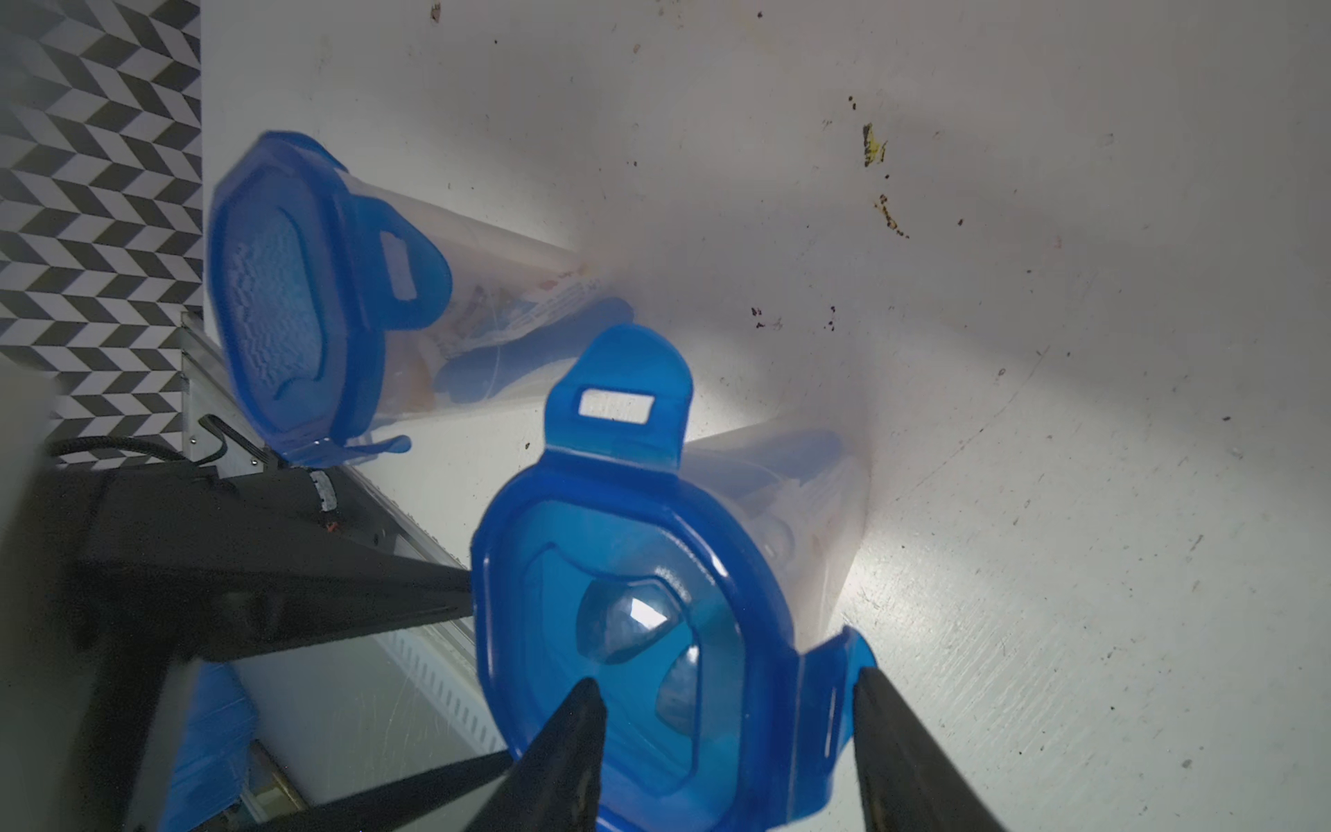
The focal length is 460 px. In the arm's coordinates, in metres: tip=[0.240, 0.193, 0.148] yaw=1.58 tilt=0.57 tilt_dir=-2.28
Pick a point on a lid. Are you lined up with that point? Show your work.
Lid: at (312, 275)
Going straight down, the gripper lands at: (706, 702)
Offset right in the image ≈ -0.118 m
Offset up in the image ≈ 0.088 m
Image right, in the arm's axes = (cos(yaw), sin(yaw)) = (cos(1.58), sin(1.58)) = (-0.009, 1.000)
Image up, in the arm's axes = (-sin(yaw), cos(yaw)) = (-1.000, -0.009)
Move = offset right * image right + offset up * image up = -0.118 * (-0.009, 1.000) + 0.088 * (-1.000, -0.009) = (-0.087, -0.119) m
New position = tip + move = (0.240, 0.193) + (-0.087, -0.119) = (0.153, 0.074) m
Length of the move = sqrt((-0.087)^2 + (-0.119)^2) = 0.147 m
Lined up (within 0.02 m)? 0.147 >= 0.02, so no
